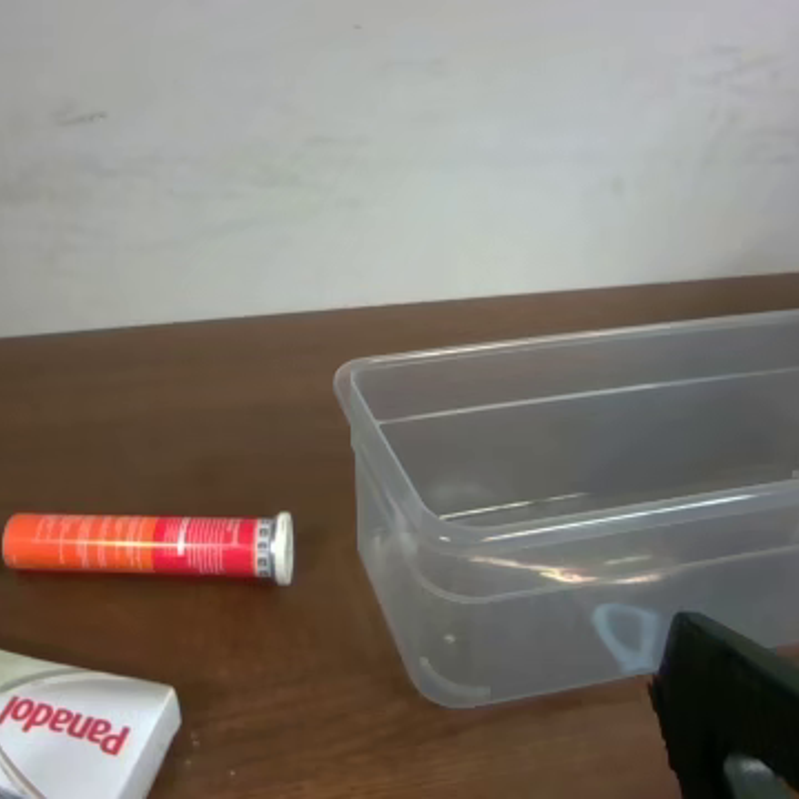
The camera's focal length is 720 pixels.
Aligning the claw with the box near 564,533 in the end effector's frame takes 0.084m right and 0.075m down.
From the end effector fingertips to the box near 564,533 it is 0.172m.
